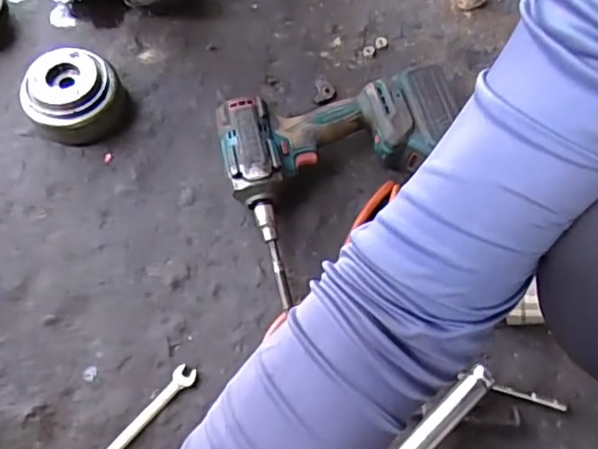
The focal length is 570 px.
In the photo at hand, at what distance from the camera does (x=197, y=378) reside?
0.567 meters

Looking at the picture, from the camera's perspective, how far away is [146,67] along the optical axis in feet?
2.308

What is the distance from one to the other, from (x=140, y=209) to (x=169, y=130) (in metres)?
0.105

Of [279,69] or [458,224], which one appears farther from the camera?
[279,69]

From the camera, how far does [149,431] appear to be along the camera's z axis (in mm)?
547

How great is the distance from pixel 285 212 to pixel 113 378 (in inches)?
9.80

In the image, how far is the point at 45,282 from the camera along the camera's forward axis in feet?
1.966

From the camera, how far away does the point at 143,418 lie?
546mm

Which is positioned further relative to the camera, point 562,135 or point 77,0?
point 77,0

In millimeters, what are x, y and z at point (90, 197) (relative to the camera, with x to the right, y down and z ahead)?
(-233, -31, 638)

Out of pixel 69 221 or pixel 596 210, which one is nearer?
pixel 596 210

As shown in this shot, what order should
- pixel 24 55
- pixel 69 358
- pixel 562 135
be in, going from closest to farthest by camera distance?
pixel 562 135
pixel 69 358
pixel 24 55

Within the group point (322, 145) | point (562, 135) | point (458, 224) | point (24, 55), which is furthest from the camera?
point (24, 55)

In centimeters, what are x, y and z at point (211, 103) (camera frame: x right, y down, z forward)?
(-10.5, -14.5, 68.4)

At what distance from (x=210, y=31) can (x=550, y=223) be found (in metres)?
0.572

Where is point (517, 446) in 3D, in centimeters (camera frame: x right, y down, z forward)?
(21.5, 21.8, 56.1)

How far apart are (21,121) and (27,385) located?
30.4 centimetres

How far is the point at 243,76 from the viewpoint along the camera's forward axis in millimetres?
702

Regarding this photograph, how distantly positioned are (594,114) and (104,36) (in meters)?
0.646

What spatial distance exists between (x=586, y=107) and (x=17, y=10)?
2.421 feet

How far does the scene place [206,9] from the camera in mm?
727

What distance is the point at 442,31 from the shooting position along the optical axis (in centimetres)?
75.4

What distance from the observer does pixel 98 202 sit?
2.086 ft
